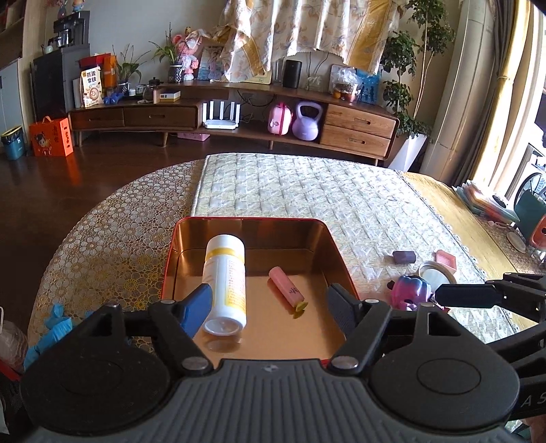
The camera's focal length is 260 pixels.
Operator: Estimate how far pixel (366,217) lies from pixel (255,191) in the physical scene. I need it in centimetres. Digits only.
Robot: 21.2
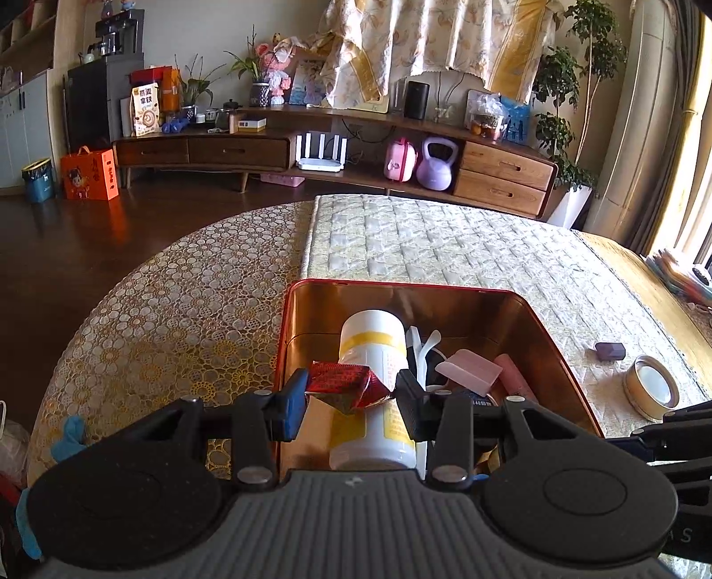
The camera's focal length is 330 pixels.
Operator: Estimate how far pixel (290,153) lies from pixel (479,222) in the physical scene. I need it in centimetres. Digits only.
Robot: 129.0
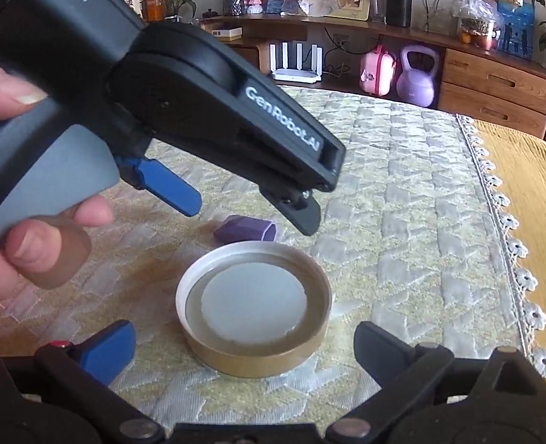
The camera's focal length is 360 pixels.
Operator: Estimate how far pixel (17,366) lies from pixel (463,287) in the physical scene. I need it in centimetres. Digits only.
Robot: 23.2
